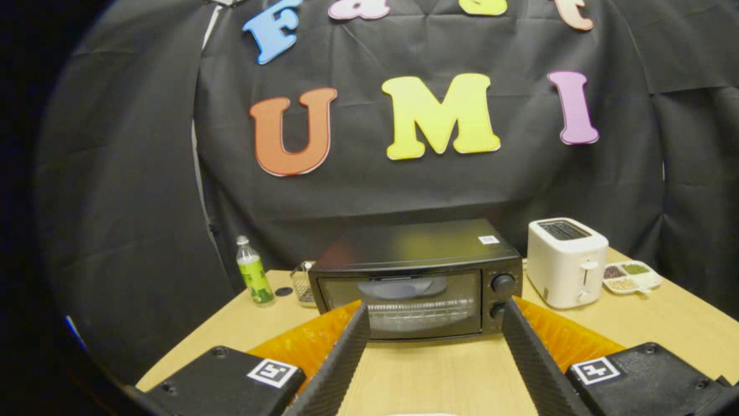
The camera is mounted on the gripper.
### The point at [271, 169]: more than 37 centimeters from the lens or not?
Yep

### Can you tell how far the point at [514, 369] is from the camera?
31.9 centimeters

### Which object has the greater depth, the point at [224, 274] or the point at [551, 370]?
The point at [224, 274]

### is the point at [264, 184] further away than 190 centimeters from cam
Nope

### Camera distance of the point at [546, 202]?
73.7 centimeters

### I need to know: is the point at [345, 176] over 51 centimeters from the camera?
Yep

